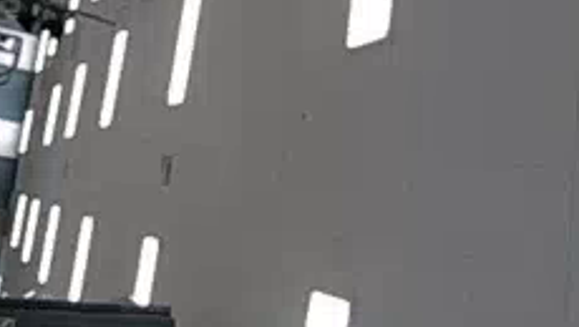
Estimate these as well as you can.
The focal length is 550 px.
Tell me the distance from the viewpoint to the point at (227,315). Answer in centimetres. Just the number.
317.6
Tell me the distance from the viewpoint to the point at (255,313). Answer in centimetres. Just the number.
293.8
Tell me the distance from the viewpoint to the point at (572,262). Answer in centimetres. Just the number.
162.7
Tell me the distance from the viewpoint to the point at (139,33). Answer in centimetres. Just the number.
558.3
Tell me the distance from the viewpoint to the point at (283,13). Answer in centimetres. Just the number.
328.8
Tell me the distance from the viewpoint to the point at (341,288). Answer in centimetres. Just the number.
240.8
